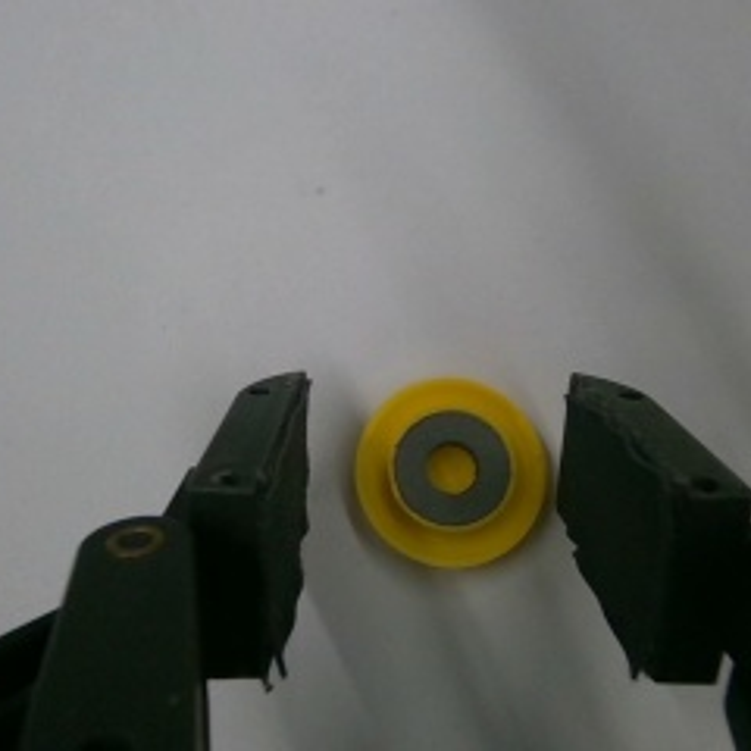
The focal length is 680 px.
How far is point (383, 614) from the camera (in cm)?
10.5
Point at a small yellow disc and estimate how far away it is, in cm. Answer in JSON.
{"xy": [449, 546], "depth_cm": 10.3}
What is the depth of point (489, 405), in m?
0.11
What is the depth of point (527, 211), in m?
0.12
